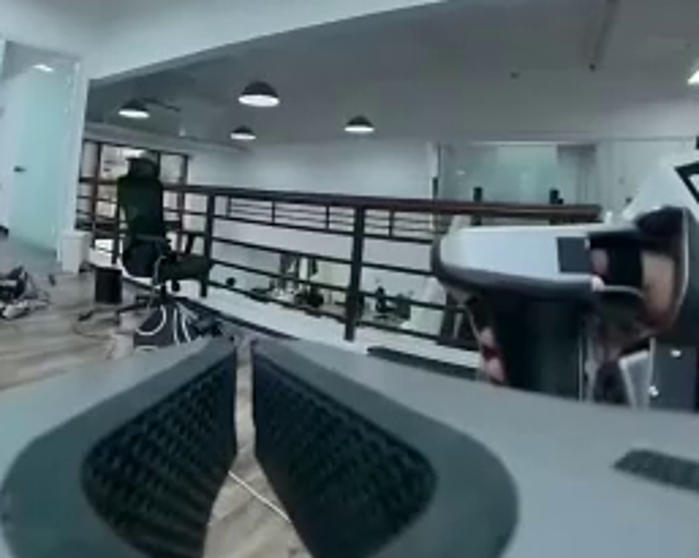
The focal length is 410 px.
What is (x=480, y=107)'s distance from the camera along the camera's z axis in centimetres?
665.4

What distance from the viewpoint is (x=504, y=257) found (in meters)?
0.235

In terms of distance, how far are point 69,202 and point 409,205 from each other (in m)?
3.785

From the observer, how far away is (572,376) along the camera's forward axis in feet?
0.826

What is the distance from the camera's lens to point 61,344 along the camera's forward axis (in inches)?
86.65

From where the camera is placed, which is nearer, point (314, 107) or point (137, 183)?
point (137, 183)

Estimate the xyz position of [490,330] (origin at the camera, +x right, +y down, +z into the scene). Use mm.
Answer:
(83, 32, 258)

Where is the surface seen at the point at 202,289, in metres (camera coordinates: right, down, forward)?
(-1.225, 0.135, 3.425)

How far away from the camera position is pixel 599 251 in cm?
22.5

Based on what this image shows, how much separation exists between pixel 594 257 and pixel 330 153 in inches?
277.57

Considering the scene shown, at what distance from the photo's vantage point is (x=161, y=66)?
3313 mm

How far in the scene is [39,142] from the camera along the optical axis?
12.583ft

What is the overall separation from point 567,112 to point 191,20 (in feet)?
20.840

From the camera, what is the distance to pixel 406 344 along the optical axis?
2760 millimetres

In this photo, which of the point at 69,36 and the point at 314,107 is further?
the point at 314,107

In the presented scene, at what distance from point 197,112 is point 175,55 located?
298.6 cm

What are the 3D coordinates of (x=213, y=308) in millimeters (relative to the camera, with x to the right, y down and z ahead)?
(-1056, 272, 3237)

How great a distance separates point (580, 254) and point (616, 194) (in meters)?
8.657

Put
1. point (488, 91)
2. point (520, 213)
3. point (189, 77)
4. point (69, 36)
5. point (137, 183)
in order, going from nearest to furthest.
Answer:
point (520, 213) < point (137, 183) < point (69, 36) < point (189, 77) < point (488, 91)

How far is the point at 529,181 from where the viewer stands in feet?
25.553

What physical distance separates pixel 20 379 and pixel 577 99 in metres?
8.135

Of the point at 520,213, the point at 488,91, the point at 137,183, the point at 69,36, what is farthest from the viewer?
the point at 488,91
